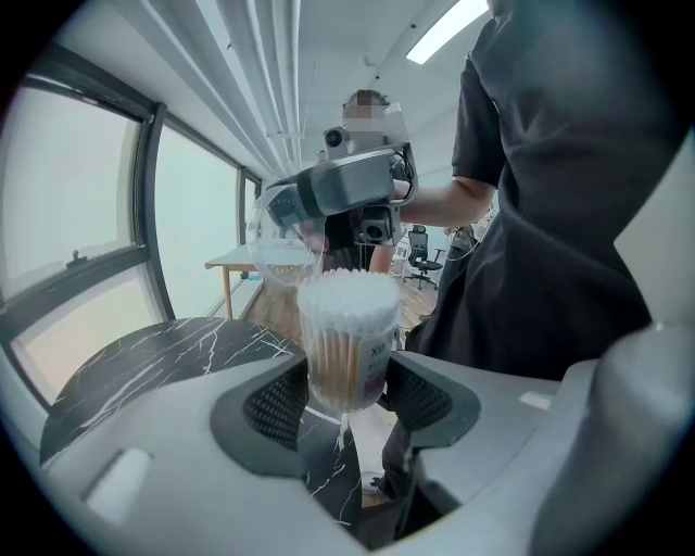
Which is the more distant of the point at (375, 228) and the container at (349, 337)?
The point at (375, 228).
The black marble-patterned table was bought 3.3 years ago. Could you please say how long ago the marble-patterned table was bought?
3.3 years ago.
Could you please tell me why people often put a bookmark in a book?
A bookmark helps them find the page where they stopped reading.
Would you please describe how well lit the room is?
The room is brightly lit, with large windows on the left and a ceiling light overhead.
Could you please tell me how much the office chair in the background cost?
I'm sorry, but the photo doesn't show what the chair cost.
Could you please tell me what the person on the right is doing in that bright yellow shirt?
The shirt is actually dark, not yellow.
